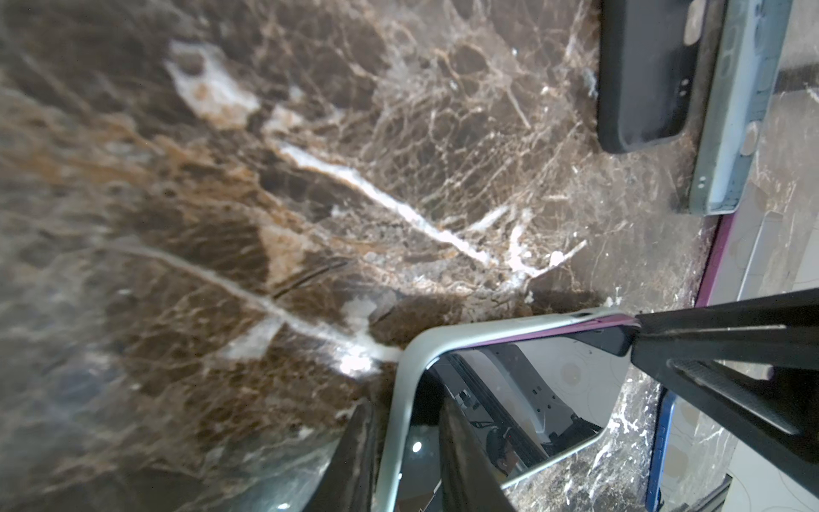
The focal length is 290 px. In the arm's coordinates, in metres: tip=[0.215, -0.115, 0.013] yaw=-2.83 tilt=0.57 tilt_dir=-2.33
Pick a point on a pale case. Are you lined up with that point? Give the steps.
Pale case: at (399, 398)
Going straight down, the gripper lands at: (403, 421)
Offset right in the picture ≈ -0.002 m
Offset up in the picture ≈ 0.008 m
Picture right, in the arm's axes = (cos(yaw), sin(yaw)) = (cos(-2.83), sin(-2.83)) = (-0.952, -0.307)
Picture up, in the arm's axes = (-sin(yaw), cos(yaw)) = (0.307, -0.952)
Move = offset right × picture right + offset up × picture up = -0.002 × (-0.952, -0.307) + 0.008 × (0.307, -0.952) = (0.004, -0.007) m
Goal = tip + move = (0.215, -0.115) + (0.004, -0.007) = (0.219, -0.122) m
Distance to move = √(0.004² + (-0.007)²) = 0.008 m
Lined up (within 0.02 m)? 0.008 < 0.02, so yes
